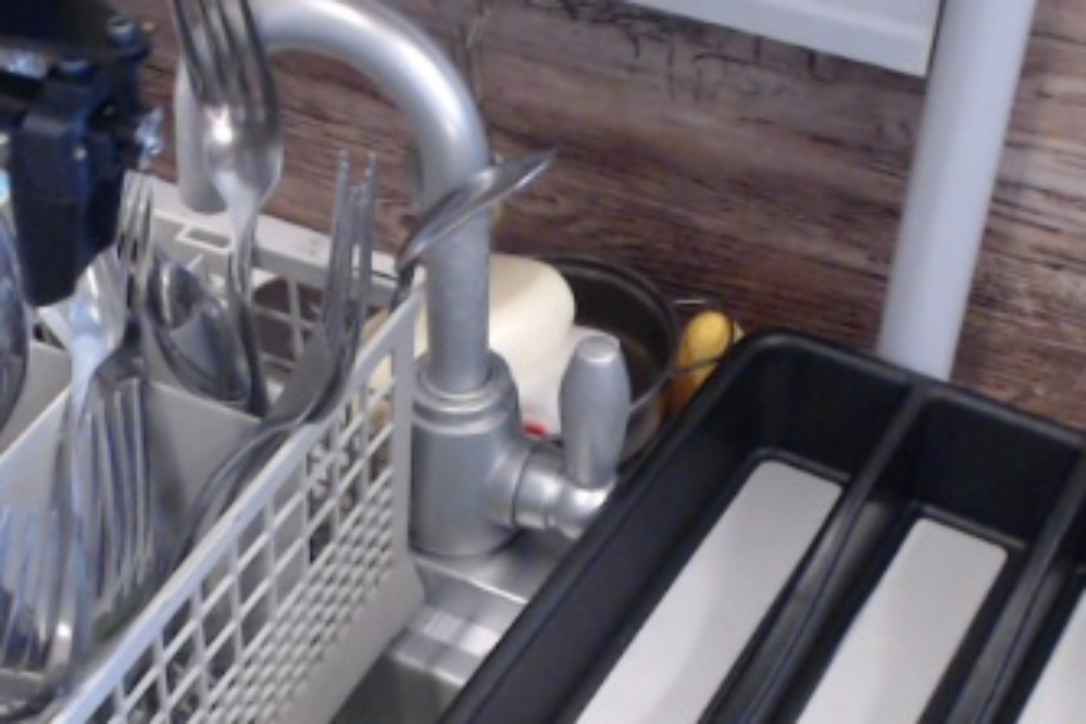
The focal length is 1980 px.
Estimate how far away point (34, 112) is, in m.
0.411
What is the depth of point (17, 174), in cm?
42.1
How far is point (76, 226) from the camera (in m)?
0.429
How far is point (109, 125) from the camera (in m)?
0.415
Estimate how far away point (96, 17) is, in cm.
40.9
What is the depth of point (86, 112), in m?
0.415
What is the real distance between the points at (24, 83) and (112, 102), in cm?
2.4
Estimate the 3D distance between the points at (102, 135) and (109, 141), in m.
0.002
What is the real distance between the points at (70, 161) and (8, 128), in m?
0.014
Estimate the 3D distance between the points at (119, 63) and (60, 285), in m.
0.059
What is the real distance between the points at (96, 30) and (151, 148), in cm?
2.8
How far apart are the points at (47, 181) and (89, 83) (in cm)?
2.2
